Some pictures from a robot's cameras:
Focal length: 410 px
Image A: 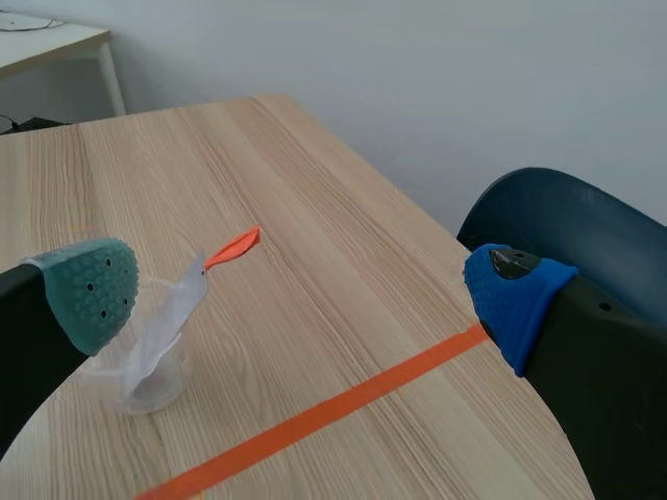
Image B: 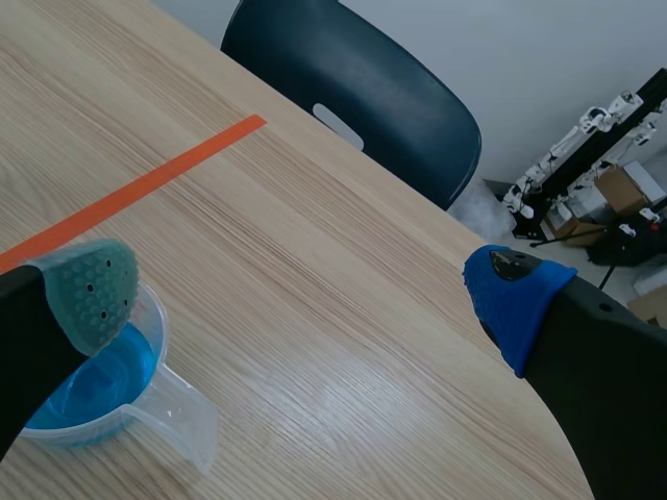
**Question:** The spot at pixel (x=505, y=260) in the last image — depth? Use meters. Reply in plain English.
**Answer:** About 0.097 metres from the camera.

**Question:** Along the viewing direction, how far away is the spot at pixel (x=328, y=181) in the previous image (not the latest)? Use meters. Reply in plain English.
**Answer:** Its depth is about 0.613 metres.

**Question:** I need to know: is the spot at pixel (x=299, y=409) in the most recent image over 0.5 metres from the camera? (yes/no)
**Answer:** no

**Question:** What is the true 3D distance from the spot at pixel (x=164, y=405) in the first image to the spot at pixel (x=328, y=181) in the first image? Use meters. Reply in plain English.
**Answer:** roughly 0.381 metres

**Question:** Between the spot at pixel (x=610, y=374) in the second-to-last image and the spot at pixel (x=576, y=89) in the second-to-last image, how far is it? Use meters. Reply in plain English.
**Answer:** Close to 0.860 metres.

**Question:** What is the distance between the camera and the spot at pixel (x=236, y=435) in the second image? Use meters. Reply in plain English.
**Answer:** Approximately 0.286 metres.

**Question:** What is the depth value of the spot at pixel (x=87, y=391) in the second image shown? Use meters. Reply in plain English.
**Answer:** The depth is 0.260 metres.

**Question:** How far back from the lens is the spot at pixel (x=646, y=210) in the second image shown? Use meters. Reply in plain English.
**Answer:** 1.431 metres, roughly.

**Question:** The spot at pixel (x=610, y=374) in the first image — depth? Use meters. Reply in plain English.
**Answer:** Around 0.072 metres.

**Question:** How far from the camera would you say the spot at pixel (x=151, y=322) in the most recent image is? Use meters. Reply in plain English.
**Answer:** Somewhere near 0.245 metres.

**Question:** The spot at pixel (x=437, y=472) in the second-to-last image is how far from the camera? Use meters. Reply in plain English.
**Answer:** 0.317 metres from the camera.

